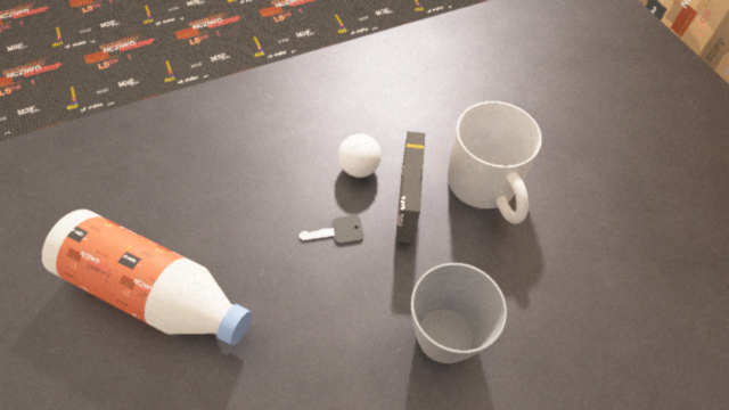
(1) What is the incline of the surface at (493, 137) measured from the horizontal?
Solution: 87 degrees
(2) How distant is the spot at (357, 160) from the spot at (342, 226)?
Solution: 6.5 centimetres
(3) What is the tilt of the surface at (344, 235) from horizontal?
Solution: 1 degree
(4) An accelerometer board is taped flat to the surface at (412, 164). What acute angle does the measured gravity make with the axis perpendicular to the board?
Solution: 0 degrees
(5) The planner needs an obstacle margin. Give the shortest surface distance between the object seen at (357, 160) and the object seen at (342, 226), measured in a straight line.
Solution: 4.0 centimetres
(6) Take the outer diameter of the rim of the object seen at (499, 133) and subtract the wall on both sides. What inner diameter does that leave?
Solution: 7.5 centimetres
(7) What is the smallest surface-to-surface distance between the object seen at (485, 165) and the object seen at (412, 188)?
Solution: 2.7 centimetres
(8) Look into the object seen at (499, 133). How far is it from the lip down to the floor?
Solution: 7.2 centimetres
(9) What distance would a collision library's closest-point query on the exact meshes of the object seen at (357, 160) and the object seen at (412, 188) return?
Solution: 2.2 centimetres
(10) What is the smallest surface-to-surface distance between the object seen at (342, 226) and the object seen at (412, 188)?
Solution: 3.0 centimetres
